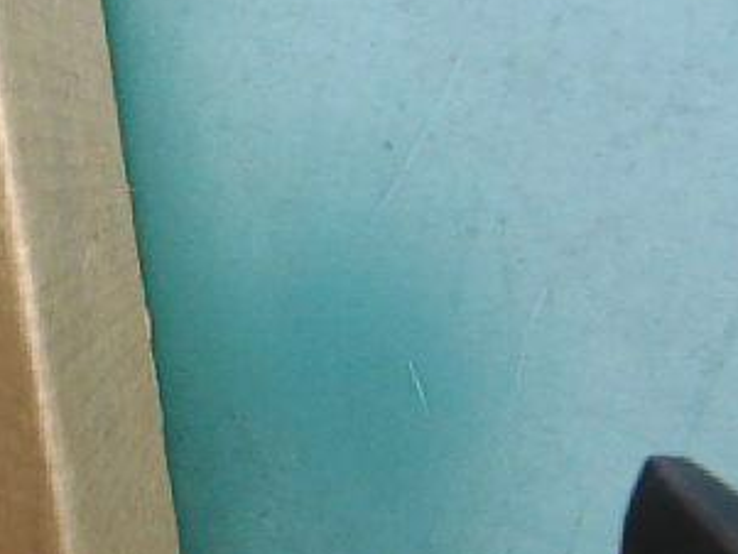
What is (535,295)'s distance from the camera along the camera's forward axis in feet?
0.927

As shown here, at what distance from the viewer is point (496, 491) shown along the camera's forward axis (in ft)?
0.932

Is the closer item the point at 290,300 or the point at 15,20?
the point at 15,20

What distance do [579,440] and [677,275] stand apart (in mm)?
43

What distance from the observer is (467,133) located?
11.05 inches

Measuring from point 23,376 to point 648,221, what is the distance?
6.18 inches

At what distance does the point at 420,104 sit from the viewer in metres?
0.280

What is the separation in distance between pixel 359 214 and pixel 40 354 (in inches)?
4.61

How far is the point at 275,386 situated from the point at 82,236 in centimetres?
8.1

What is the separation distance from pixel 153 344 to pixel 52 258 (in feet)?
0.305

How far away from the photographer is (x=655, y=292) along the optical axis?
28.3cm

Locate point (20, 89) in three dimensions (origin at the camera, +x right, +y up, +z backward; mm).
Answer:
(-53, 28, -179)

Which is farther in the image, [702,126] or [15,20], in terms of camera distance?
[702,126]

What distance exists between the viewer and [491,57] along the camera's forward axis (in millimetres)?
280

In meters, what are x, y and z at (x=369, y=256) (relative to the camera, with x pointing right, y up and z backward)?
(0.000, 0.005, -0.281)

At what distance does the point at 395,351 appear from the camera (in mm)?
282

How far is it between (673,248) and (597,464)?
52mm

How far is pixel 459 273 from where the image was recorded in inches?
11.10

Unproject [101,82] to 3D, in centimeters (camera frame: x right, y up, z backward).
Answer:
(-5.8, 4.2, -25.6)

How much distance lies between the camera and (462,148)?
0.921ft

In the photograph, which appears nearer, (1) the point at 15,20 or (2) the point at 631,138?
(1) the point at 15,20
